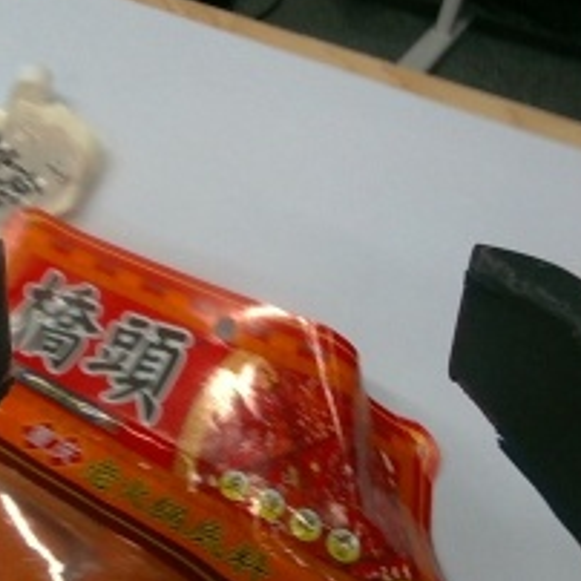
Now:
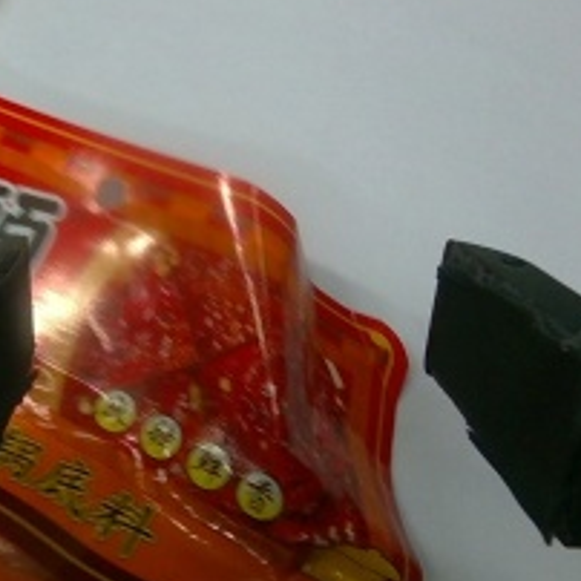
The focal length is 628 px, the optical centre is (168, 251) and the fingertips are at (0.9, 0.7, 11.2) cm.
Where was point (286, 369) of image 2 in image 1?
[356, 456]
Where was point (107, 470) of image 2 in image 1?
[234, 526]
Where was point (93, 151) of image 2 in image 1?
[210, 297]
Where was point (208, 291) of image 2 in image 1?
[300, 401]
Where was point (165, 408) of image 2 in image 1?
[272, 483]
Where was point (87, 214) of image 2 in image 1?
[209, 343]
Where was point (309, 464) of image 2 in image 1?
[375, 523]
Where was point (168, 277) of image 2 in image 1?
[270, 390]
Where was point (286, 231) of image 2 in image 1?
[351, 359]
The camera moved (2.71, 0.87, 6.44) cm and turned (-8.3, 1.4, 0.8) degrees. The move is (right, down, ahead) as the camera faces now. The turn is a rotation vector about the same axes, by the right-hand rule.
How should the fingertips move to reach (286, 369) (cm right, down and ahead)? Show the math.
Match in image 1: (356, 456)
Lens distortion: small
Corrected for the turn = (356, 456) rotated by (8.3, -1.4, -0.8) degrees = (335, 356)
Disparity in x = 335 − 286 = 49 px
Pixels from centre = 335 − 168 = 167 px
Depth = (focal length × move right − pixels from centre × move ahead) ÷ disparity = (628 × 2.71 − 167 × 6.44) ÷ 49 = (1701.88 − 1075.48) ÷ 49 = 626.4 ÷ 49 = 12.8 cm
Right of the camera = (x − centre x) × depth ÷ focal length = (286 − 168) × 12.8 ÷ 628 = 2.4 cm
Down from the camera = (y − centre y) × depth ÷ focal length = (369 − 251) × 12.8 ÷ 628 = 2.4 cm
From the fingertips = (right, down, depth) − fingertips = (2.4, 2.4, 12.8) − (0.9, 0.7, 11.2) = (1.5, 1.7, 1.6) cm
Would closing now pinch that exact spot? no
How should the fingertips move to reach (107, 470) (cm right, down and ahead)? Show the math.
Match in image 1: (234, 526)
Lens distortion: small
Corrected for the turn = (234, 526) rotated by (8.3, -1.4, -0.8) degrees = (219, 422)
Disparity in x = 219 − 107 = 112 px
Pixels from centre = 219 − 168 = 51 px
Depth = (focal length × move right − pixels from centre × move ahead) ÷ disparity = (628 × 2.71 − 51 × 6.44) ÷ 112 = (1701.88 − 328.44) ÷ 112 = 1373.44 ÷ 112 = 12.3 cm
Right of the camera = (x − centre x) × depth ÷ focal length = (107 − 168) × 12.3 ÷ 628 = -1.2 cm
Down from the camera = (y − centre y) × depth ÷ focal length = (470 − 251) × 12.3 ÷ 628 = 4.3 cm
From the fingertips = (right, down, depth) − fingertips = (-1.2, 4.3, 12.3) − (0.9, 0.7, 11.2) = (-2.1, 3.6, 1.1) cm
Would closing now pinch that exact spot? no
